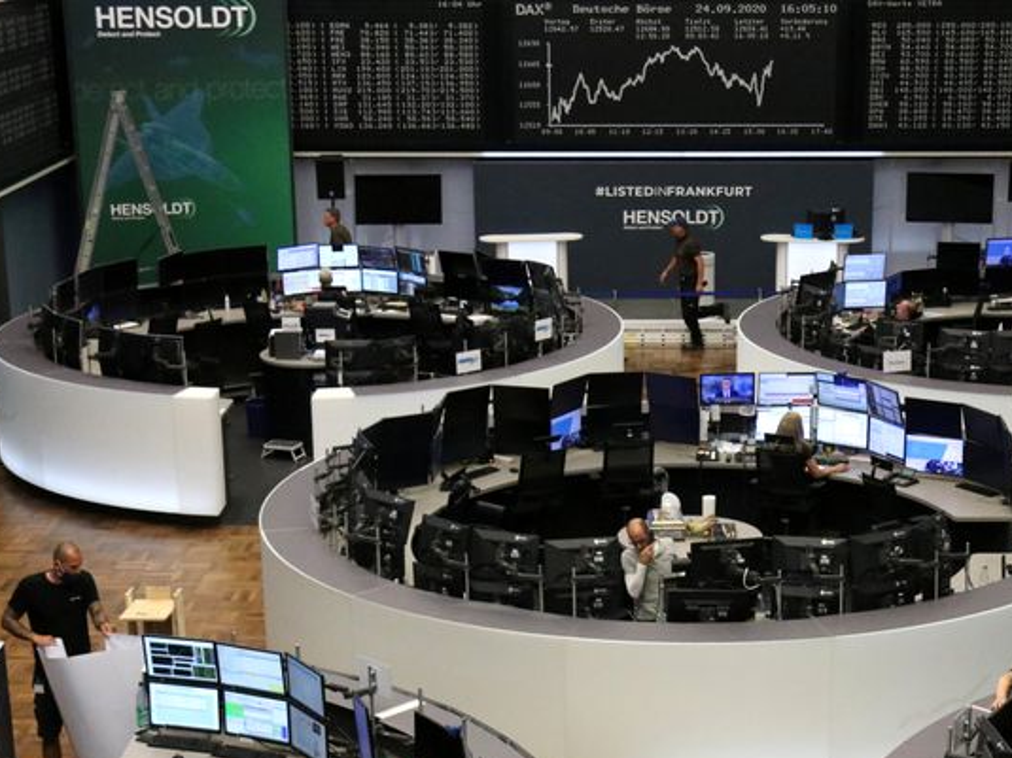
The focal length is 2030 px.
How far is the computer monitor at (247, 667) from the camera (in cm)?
950.0
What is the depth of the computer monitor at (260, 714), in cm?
956.2
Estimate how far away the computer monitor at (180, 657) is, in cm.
967.2
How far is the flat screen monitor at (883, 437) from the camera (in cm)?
1388.3
